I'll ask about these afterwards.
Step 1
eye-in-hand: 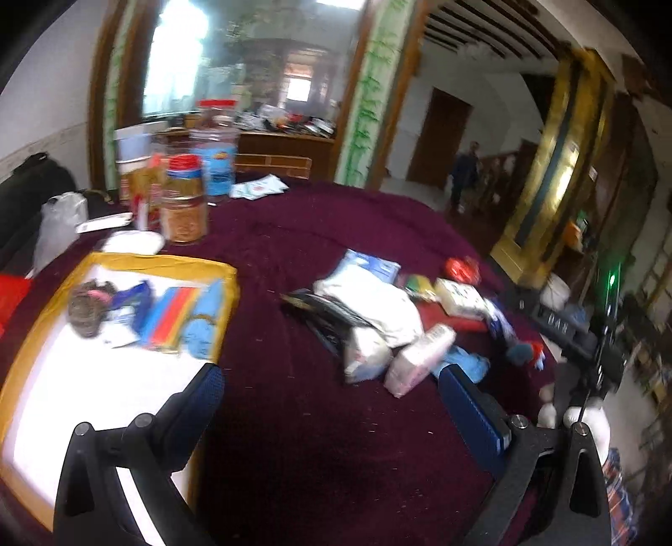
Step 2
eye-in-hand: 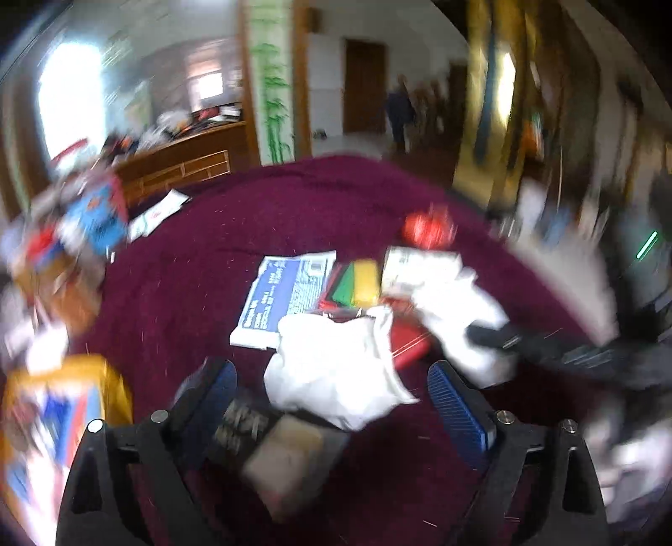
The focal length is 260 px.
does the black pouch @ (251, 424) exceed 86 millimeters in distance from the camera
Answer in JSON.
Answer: {"result": true}
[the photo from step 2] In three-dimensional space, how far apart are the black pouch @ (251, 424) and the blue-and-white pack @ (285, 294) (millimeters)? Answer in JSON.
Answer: {"result_mm": 137}
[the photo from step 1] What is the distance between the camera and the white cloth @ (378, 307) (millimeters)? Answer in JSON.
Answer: {"result_mm": 267}
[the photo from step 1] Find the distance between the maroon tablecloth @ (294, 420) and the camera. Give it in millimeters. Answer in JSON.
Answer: {"result_mm": 198}
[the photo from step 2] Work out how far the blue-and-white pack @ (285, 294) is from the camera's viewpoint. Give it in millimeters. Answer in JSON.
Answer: {"result_mm": 250}
